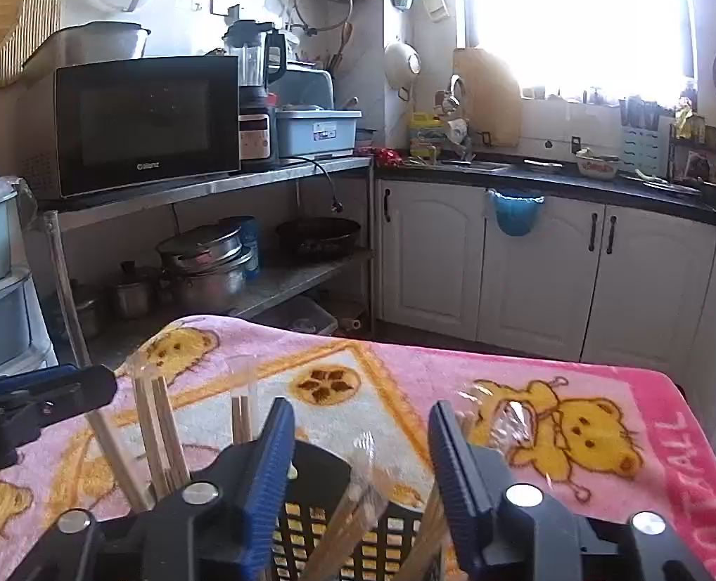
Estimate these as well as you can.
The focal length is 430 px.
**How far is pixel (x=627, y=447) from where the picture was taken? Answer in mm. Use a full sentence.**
In this image, the depth of pixel (x=627, y=447) is roughly 388 millimeters.

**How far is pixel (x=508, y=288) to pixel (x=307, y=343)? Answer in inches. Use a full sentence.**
Taking depth into account, pixel (x=508, y=288) and pixel (x=307, y=343) are 40.3 inches apart.

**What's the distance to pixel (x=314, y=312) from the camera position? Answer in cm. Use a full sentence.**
In camera coordinates, pixel (x=314, y=312) has a depth of 141.8 centimeters.

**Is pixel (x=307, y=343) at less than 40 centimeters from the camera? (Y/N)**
N

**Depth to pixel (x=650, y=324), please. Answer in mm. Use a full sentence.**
In camera coordinates, pixel (x=650, y=324) has a depth of 1215 millimeters.

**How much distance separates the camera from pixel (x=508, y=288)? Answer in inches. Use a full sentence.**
The estimated depth of pixel (x=508, y=288) from the camera is 57.7 inches.

